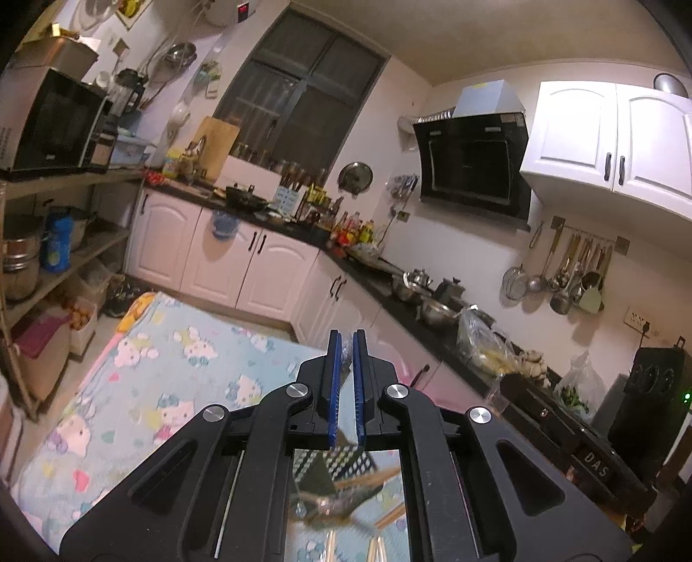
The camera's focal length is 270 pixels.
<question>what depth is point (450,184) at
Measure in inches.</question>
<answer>59.0 in</answer>
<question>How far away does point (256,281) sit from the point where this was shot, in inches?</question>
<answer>66.1 in</answer>
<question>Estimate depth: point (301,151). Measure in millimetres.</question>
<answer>2077 mm</answer>
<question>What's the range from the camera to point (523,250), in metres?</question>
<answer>1.098 m</answer>
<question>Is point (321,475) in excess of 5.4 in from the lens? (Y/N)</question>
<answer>Y</answer>
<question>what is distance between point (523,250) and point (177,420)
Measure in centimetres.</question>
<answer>143.1 cm</answer>
